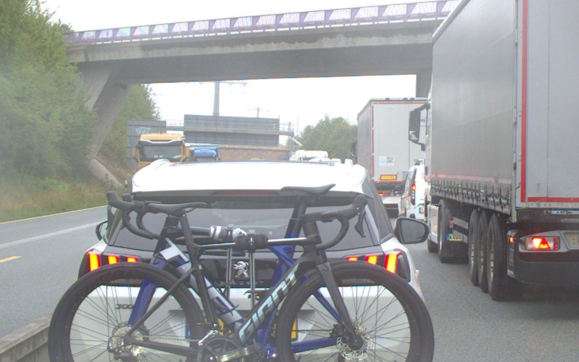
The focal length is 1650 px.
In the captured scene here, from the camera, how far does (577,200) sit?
16.6 metres

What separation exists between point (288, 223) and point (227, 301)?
0.48m

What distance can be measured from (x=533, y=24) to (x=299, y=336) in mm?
9858

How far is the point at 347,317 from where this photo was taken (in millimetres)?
6996

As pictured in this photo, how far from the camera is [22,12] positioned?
71.5m

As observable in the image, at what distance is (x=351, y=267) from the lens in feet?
24.0

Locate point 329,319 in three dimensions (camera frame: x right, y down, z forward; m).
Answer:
(0.18, 0.61, 7.34)

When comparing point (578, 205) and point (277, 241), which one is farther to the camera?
point (578, 205)

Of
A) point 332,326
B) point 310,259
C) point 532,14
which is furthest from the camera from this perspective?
point 532,14

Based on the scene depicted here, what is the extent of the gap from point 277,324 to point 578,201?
32.9 feet

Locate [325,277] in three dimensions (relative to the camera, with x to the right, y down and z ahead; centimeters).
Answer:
(15, 41, 704)

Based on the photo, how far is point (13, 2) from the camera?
71298mm

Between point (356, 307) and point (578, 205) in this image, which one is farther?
point (578, 205)

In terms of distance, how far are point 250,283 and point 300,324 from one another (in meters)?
0.52

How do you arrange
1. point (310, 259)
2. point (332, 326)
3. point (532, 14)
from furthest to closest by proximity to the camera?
point (532, 14)
point (332, 326)
point (310, 259)

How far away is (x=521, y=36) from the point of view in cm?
1668

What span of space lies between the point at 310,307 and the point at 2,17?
66.5m

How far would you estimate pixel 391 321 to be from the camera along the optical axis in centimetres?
755

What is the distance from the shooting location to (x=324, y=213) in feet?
23.4

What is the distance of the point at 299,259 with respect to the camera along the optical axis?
7.02m

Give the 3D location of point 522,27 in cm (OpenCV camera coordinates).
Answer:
(237, -154, 1671)

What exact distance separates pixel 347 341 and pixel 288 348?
10.5 inches
